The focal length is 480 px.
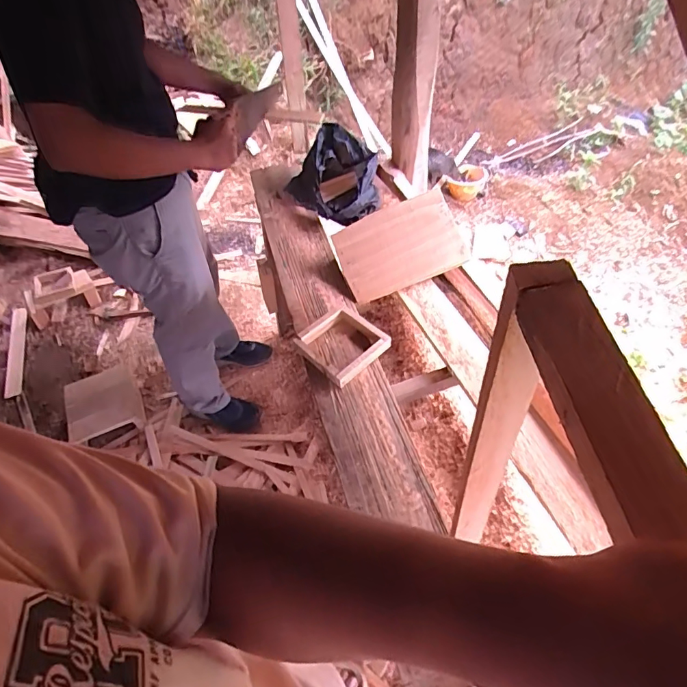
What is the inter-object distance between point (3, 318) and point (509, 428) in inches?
87.02

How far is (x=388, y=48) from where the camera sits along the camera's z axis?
249.1 cm

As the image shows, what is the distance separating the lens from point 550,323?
30.1cm

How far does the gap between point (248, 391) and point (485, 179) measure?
5.978ft

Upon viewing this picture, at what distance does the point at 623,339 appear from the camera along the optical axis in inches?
88.48

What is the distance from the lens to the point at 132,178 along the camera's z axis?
34.47 inches

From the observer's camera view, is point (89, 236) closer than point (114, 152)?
No

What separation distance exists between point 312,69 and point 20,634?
2.717 m

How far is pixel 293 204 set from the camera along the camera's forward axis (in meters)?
1.287

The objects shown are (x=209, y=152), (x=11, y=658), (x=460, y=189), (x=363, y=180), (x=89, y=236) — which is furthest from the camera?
(x=460, y=189)

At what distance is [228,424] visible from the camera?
1700mm

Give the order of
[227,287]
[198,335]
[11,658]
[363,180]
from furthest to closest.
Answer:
[227,287] → [198,335] → [363,180] → [11,658]

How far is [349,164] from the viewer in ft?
4.193

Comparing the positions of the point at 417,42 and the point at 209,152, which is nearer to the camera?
the point at 209,152

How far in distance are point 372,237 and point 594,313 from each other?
85.1cm

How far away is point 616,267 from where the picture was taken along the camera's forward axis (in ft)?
7.929

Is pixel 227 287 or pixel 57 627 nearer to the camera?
pixel 57 627

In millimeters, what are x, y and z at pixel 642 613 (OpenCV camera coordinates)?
(112, 101, 179)

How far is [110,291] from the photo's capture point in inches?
82.48

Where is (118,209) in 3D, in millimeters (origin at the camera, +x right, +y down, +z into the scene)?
(-513, -304, 1084)

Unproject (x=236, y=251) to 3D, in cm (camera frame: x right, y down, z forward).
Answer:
(-49.6, -42.6, 220.8)

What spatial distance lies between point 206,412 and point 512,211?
6.464 feet

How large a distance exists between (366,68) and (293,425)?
198.8cm
